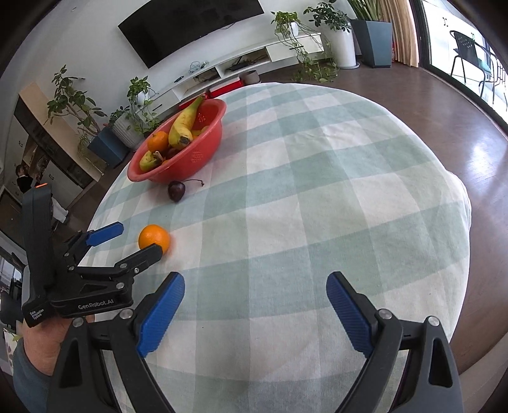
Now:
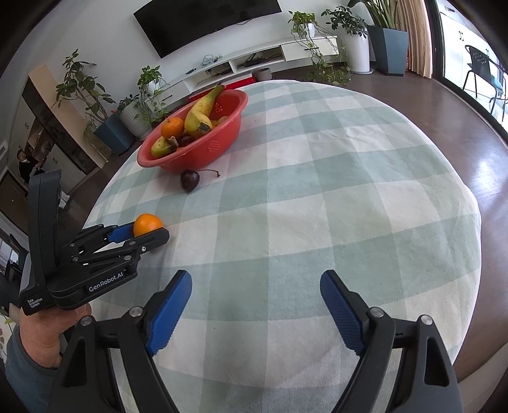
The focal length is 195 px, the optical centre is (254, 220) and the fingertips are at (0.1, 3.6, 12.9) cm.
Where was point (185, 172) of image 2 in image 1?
[171, 183]
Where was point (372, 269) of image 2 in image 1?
[348, 265]
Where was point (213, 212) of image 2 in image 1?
[198, 220]
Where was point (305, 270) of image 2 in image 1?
[282, 269]
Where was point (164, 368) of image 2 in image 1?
[161, 367]
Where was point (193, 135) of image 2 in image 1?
[177, 148]
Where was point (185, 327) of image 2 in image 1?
[177, 328]
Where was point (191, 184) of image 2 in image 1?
[178, 194]
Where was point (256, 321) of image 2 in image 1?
[239, 320]
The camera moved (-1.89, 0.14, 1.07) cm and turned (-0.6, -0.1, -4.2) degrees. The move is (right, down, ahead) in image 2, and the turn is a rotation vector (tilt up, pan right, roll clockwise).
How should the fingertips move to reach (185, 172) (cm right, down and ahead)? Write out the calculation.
Same point in image 1: (171, 183)
Lens distortion: too large to triangulate
Depth ≈ 23.0 cm
Right of the camera ≈ -8.8 cm
Down from the camera ≈ -6.2 cm
From the fingertips = (right, down, depth) - fingertips = (-8.8, -6.2, 23.0) - (0.1, 3.6, 12.9) = (-8.9, -9.8, 10.1) cm
Is that point where the fingertips would close? no
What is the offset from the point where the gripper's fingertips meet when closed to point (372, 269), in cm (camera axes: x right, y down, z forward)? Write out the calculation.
Same point in image 1: (348, 265)
Lens distortion: too large to triangulate
Depth ≈ 12.1 cm
Right of the camera ≈ 8.6 cm
Down from the camera ≈ 3.5 cm
From the fingertips = (right, down, depth) - fingertips = (8.6, 3.5, 12.1) - (0.1, 3.6, 12.9) = (8.5, -0.1, -0.8) cm
Is that point where the fingertips would close? no
